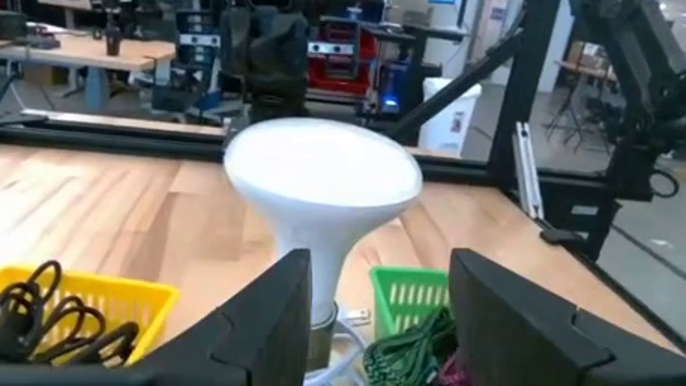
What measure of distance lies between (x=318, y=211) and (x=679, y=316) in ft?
8.415

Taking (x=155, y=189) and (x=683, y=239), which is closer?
(x=155, y=189)

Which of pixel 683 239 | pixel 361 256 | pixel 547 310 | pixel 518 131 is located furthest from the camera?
pixel 683 239

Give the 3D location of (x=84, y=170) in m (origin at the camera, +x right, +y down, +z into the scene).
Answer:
(-0.317, -0.028, 0.592)

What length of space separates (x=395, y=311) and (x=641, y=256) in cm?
292.4

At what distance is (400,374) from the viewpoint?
265 millimetres

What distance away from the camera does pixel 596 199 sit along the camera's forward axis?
2.628 ft

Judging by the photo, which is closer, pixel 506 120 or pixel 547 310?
pixel 547 310

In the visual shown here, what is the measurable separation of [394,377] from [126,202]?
1.264 feet

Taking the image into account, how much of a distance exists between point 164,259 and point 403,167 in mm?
281

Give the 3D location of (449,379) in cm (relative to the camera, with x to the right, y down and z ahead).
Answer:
(5.0, 8.8, 23.0)

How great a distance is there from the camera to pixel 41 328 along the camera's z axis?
274mm

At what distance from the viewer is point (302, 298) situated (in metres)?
0.087

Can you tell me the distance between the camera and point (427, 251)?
1.740ft

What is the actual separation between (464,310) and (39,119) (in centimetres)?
77.1

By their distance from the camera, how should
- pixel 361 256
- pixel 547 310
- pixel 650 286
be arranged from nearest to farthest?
pixel 547 310 → pixel 361 256 → pixel 650 286

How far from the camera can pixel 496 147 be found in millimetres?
763

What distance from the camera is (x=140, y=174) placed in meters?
0.610

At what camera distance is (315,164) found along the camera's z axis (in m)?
0.224

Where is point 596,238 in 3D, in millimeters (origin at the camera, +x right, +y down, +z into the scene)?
(431, 76, 823)

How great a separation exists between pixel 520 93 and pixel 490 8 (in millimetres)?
3602

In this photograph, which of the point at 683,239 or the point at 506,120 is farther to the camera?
the point at 683,239

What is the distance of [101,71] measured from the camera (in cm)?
197.9
